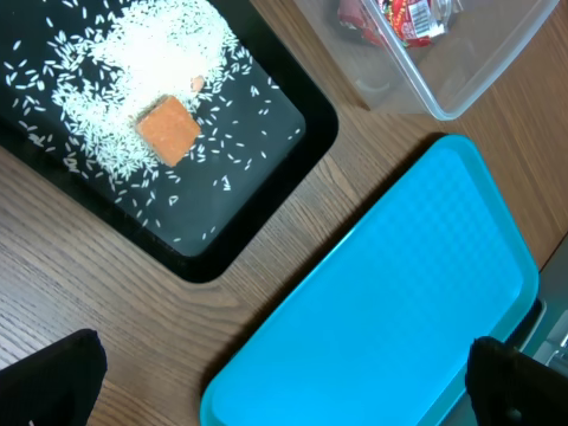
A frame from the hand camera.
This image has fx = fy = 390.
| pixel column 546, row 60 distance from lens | 0.475 meters |
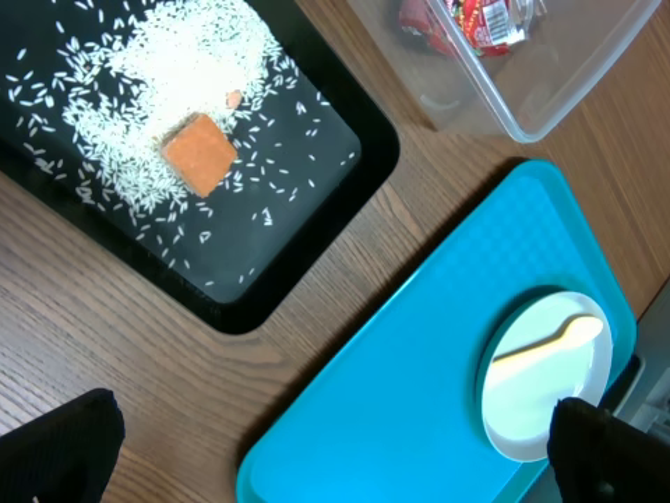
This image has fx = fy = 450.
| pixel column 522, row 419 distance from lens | 0.481 meters |
